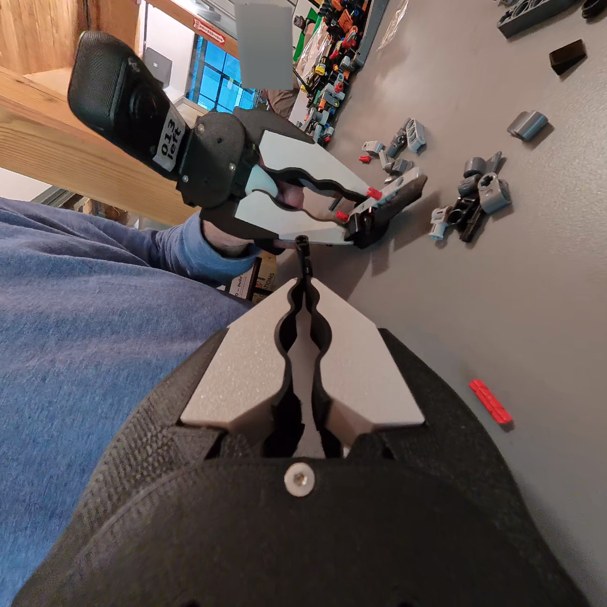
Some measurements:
Operator: Measured from the camera, is point [526, 376] farther than point [249, 462]? (Y/N)
Robot: Y
Operator: Which of point [526, 313] and point [86, 408] is at the greater distance from the camera?
Robot: Farther: point [86, 408]
Operator: If I'm looking through this camera, how far away is point [421, 379]? Report lengths in m.
Robot: Maybe 0.075 m.
